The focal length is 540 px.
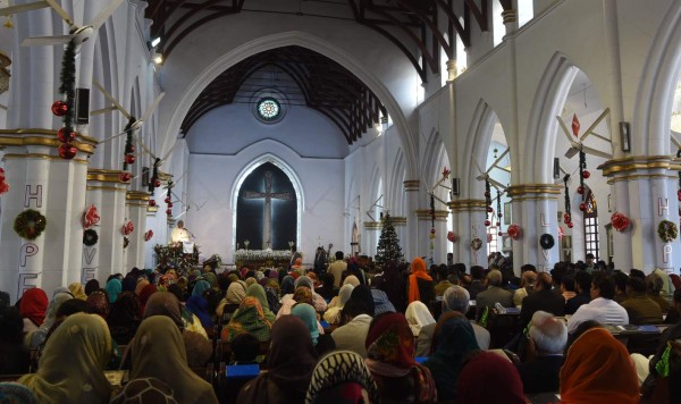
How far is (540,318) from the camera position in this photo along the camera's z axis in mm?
3336

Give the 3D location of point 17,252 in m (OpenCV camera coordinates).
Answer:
(-4.48, 0.70, 7.50)

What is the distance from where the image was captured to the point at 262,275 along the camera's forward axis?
36.8ft

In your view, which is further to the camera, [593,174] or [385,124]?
[385,124]

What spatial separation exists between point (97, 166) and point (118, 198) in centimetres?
91

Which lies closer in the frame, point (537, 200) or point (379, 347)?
point (379, 347)

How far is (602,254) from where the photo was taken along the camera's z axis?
1850 cm

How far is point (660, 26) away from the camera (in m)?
9.08

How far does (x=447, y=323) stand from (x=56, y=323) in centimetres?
290

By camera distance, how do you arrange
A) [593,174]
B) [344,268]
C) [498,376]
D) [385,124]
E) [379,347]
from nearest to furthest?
[498,376] → [379,347] → [344,268] → [593,174] → [385,124]

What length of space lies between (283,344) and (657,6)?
31.2 feet

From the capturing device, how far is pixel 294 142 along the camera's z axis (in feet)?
101

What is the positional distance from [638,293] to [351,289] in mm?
3149

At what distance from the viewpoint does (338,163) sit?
31.4 meters

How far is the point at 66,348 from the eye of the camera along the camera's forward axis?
95.6 inches

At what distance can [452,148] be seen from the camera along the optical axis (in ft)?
54.9

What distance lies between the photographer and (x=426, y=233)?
19.6m

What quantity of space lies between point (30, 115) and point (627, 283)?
26.6 ft

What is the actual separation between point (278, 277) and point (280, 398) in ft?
29.4

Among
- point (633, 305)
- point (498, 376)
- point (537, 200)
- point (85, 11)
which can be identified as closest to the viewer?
point (498, 376)

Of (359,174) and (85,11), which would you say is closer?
(85,11)

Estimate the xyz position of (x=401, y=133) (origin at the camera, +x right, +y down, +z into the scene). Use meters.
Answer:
(2.31, -2.61, 20.53)

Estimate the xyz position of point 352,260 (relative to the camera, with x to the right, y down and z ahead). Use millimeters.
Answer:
(306, 1501, 13883)
